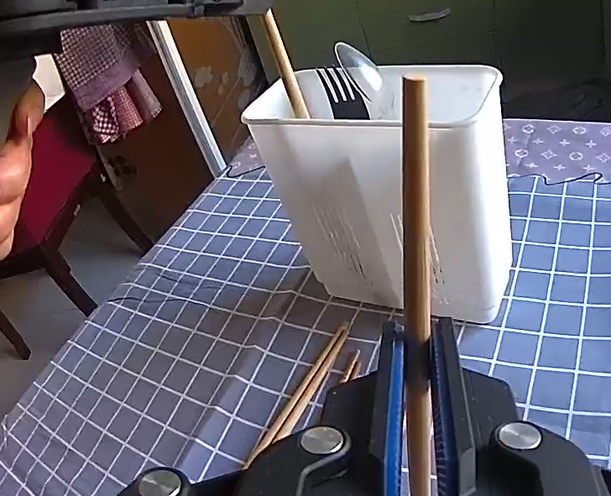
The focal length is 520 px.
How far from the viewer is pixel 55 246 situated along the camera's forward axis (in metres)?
1.359

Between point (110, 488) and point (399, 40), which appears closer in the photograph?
point (110, 488)

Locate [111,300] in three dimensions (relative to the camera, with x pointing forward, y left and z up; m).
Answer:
(0.484, 0.193, -0.053)

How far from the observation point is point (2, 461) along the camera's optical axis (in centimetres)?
37.0

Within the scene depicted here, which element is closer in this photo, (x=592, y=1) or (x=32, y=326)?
(x=592, y=1)

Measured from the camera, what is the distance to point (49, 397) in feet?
1.346

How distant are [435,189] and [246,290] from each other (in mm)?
219

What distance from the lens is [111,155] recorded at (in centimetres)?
163.2

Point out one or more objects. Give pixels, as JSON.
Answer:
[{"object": "plain round wooden chopstick", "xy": [415, 249]}, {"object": "clear spoon", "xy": [363, 73]}]

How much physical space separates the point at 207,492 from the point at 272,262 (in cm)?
37.1

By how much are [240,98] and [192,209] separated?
123.4 cm

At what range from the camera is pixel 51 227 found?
4.411 feet

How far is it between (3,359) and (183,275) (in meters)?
1.617

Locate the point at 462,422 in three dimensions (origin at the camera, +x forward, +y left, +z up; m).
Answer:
(0.080, -0.025, -0.030)

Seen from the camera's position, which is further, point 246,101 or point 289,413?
point 246,101

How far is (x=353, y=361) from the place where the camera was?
33.8 centimetres

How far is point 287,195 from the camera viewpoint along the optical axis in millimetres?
325

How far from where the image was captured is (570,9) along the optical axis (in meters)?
1.509
